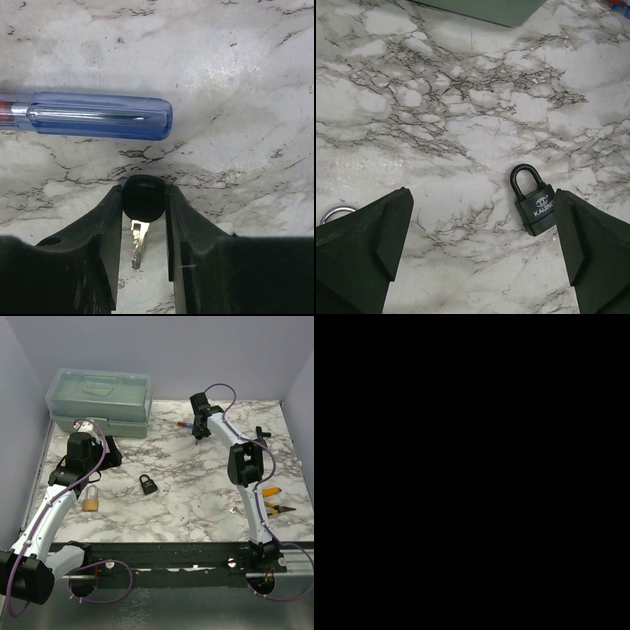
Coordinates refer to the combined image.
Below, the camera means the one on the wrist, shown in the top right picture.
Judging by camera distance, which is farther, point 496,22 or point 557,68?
point 557,68

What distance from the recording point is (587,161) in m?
0.387

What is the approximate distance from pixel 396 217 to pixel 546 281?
295 mm

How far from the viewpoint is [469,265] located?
0.329 metres

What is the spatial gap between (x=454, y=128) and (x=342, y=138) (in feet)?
0.417

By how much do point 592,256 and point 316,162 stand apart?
0.298 meters

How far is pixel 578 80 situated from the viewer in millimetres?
397

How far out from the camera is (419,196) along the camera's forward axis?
1.060 feet

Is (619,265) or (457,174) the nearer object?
(619,265)

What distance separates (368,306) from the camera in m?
0.102

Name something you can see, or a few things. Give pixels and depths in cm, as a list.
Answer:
- padlock (535, 203): 33.1 cm

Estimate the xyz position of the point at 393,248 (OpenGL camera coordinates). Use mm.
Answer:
(-37, -42, -125)

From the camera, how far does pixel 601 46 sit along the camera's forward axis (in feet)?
1.362

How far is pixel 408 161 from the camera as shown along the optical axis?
0.324 meters

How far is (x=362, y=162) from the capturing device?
0.311 m

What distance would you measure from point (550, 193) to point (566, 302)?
159mm

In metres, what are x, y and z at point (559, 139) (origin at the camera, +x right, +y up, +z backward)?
(0.126, 0.025, -0.379)

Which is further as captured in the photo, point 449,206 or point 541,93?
point 541,93
